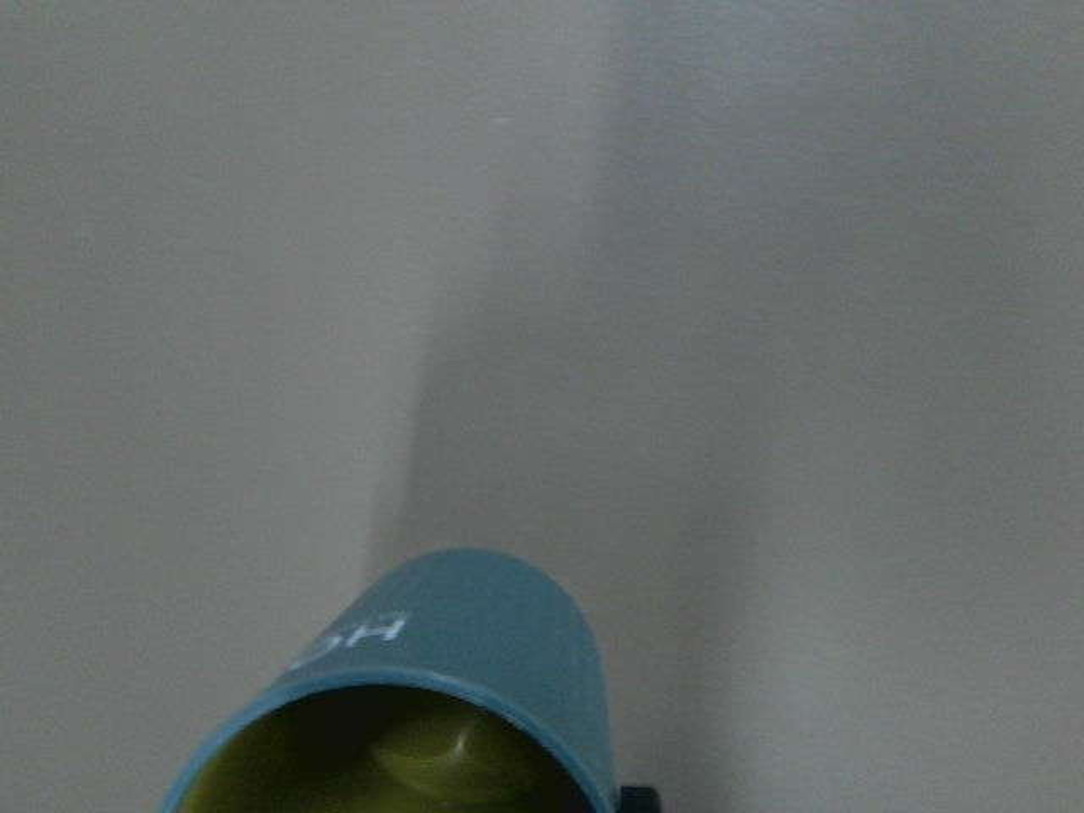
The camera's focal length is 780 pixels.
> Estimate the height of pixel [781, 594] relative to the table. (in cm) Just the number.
0.0
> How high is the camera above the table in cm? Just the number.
27.7
